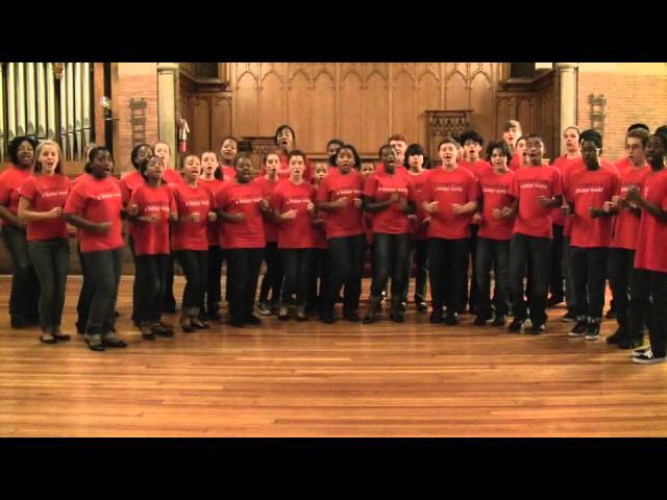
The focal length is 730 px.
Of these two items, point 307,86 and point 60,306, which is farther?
point 307,86

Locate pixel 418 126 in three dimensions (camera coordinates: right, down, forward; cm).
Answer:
(148, -215, 1277)

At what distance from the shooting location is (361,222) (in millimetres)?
6398

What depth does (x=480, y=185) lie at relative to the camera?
6176 mm

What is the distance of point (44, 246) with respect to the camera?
567 centimetres

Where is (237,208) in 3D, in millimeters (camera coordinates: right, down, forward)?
(-808, -345, 6160)

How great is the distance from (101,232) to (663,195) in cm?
380

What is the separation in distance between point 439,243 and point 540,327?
1.08 metres

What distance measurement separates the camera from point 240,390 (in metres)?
4.26

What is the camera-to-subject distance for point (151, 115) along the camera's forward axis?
35.3ft

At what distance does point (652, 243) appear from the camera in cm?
475

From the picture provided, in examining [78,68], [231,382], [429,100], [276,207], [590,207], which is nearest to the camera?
[231,382]

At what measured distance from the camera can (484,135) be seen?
12734 millimetres

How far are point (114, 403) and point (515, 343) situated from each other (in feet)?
9.77

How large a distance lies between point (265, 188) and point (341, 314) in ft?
4.46

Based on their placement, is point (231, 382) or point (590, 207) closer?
point (231, 382)

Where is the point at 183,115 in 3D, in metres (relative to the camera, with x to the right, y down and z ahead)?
(-2.52, -2.27, 12.37)

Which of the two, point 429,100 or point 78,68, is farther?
point 429,100

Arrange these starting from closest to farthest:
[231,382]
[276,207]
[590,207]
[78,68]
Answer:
[231,382] < [590,207] < [276,207] < [78,68]

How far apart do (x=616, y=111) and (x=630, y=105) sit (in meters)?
0.23

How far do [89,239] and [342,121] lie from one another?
8.23 metres

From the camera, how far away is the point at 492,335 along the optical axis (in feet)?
19.0

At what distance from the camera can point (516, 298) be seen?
5875mm
